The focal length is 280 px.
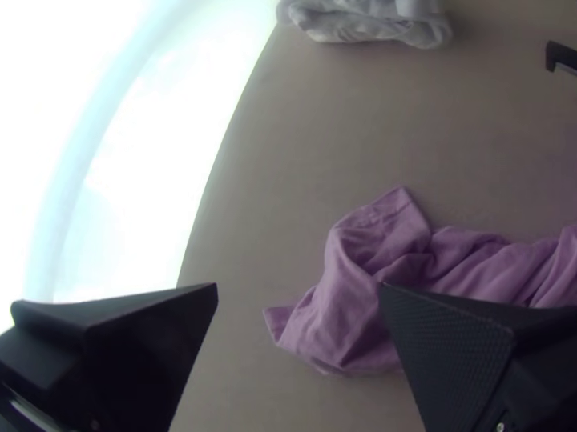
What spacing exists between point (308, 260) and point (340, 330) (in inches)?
3.81

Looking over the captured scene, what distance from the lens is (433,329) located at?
65 mm

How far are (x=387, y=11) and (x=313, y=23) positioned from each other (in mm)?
97

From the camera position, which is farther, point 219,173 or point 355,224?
point 219,173

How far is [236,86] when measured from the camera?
18.33 inches

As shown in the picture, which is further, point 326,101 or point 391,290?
point 326,101

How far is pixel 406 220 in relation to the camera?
22.7 centimetres

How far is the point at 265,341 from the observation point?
0.26 metres

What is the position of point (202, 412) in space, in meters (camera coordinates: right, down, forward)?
(-0.109, 0.242, 0.266)

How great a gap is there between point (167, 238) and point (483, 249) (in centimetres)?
40.9

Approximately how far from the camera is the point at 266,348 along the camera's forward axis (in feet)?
0.84

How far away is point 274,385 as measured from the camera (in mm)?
239

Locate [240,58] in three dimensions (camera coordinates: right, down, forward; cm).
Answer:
(-10.5, -34.0, 52.2)

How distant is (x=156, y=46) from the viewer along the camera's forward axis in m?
0.42

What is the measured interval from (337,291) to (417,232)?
0.277 feet

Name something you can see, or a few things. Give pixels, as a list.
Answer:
- shirt (360,265)

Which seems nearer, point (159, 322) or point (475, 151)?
point (159, 322)

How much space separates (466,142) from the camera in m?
0.22
